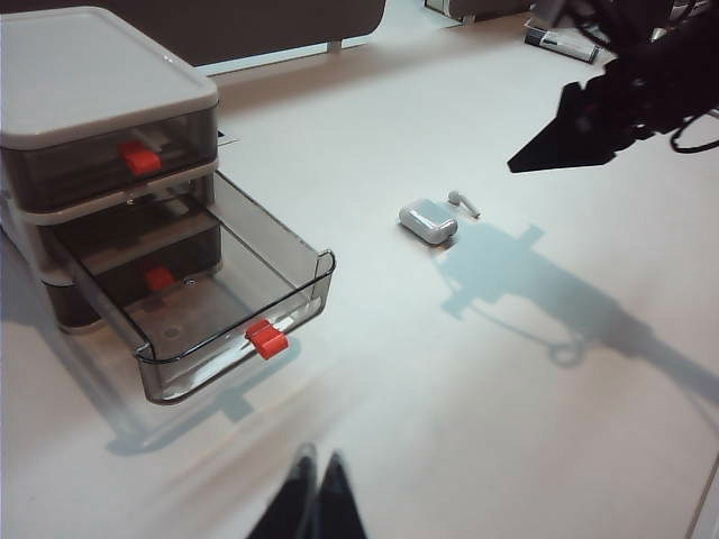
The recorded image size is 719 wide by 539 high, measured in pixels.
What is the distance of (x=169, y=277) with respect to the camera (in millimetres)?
378

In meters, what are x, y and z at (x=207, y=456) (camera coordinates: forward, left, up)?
(0.314, 0.099, -0.114)

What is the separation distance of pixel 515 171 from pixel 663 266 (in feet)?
0.826

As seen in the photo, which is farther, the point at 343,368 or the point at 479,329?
the point at 479,329

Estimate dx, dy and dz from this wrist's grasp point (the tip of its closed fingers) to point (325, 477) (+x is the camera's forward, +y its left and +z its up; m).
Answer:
(0.222, 0.018, -0.090)

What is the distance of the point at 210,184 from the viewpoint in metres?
0.384

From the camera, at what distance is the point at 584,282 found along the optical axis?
0.508 meters

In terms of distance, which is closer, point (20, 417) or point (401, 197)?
point (20, 417)

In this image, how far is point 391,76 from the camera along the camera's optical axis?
81.6 centimetres

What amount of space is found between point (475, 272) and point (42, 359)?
14.12 inches

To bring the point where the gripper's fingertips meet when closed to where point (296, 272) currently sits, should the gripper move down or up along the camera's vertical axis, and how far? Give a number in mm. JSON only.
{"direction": "up", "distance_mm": 37}

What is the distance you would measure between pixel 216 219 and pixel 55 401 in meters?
0.163

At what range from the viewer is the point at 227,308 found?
40.4cm

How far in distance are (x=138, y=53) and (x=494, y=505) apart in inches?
15.05

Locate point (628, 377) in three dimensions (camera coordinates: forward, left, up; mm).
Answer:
(422, -213, -88)

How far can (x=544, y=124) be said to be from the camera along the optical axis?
78.1 centimetres

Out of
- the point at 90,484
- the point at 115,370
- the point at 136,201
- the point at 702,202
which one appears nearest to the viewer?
the point at 90,484

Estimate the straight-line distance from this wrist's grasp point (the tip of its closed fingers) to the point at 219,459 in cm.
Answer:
24.7

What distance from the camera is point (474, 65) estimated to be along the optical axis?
920 mm

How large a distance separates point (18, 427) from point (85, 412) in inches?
1.44

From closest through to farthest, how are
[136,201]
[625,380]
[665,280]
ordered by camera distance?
[136,201], [625,380], [665,280]

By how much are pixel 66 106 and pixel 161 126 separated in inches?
2.00

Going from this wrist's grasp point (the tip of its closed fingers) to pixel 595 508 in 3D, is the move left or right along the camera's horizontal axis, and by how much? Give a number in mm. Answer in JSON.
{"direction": "right", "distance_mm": 156}

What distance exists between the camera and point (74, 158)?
0.947 ft

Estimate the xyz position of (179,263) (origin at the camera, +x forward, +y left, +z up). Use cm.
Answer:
(39.4, 14.6, 0.6)

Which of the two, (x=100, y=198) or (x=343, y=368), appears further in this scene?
(x=343, y=368)

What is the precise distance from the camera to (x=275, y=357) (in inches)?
14.84
